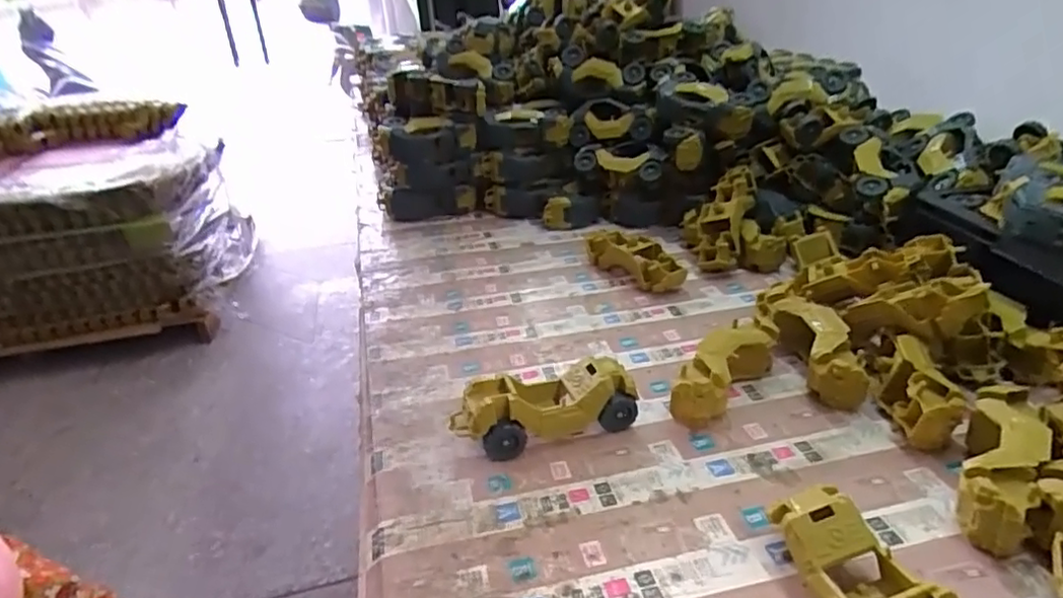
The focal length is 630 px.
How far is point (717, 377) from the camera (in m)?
0.60
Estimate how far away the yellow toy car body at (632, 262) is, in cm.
88.4
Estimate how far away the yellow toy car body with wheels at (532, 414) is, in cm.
58.7
